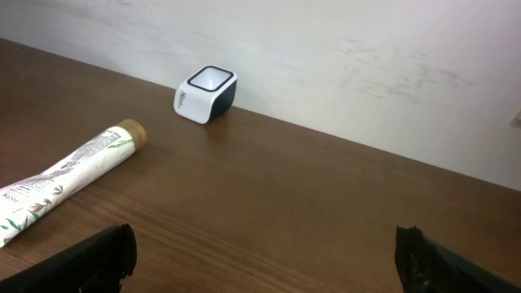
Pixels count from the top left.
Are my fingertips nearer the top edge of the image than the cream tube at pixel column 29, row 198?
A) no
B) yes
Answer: A)
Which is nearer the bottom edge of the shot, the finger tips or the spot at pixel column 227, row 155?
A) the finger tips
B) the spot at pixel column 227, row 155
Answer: A)
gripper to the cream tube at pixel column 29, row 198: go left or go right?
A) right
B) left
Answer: B)
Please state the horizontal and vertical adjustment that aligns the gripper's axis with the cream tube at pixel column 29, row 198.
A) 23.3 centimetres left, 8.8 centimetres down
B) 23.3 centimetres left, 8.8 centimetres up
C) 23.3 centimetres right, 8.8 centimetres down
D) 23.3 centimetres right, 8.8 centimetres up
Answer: A)
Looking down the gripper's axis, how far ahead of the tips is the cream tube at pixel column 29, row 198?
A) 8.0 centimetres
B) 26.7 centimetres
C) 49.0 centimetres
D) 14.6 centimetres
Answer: D)
